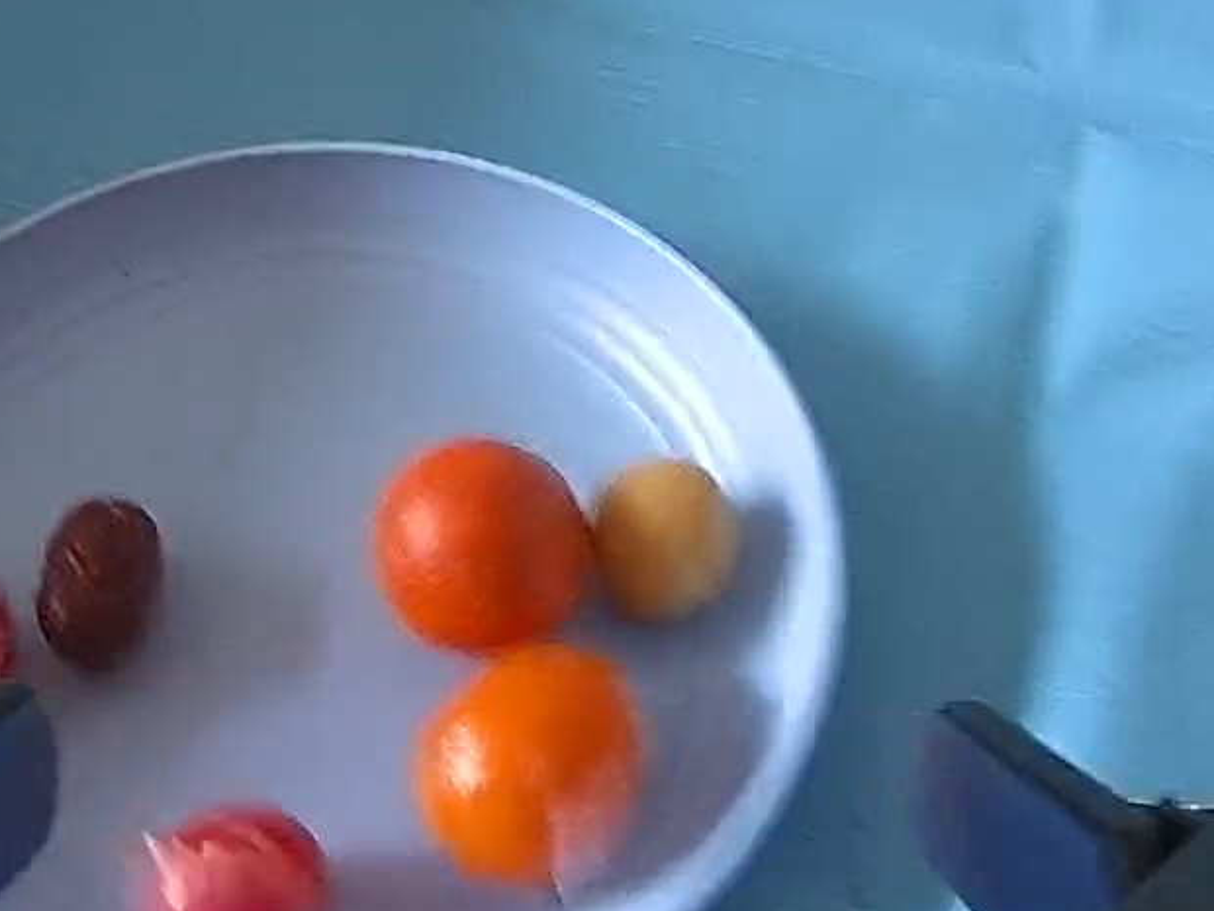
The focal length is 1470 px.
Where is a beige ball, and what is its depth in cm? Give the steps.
Location: (670, 535)
Edge pixels: (666, 459), (666, 620)
Span in the image = 620 - 459 = 161 px
Actual span ≈ 2.8 cm
Depth = focal length × actual span / span in the image = 1470 × 2.8 / 161 = 25.6 cm
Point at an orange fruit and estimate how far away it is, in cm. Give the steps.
Location: (474, 535)
Edge pixels: (374, 545), (590, 545)
Span in the image = 590 - 374 = 216 px
Actual span ≈ 3.6 cm
Depth = focal length × actual span / span in the image = 1470 × 3.6 / 216 = 24.5 cm
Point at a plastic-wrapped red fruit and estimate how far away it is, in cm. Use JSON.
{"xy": [233, 888], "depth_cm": 20.2}
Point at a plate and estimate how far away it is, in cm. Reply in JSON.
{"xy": [233, 339], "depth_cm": 29.4}
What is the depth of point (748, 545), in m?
0.249
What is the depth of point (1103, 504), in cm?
26.6
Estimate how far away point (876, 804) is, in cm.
22.8
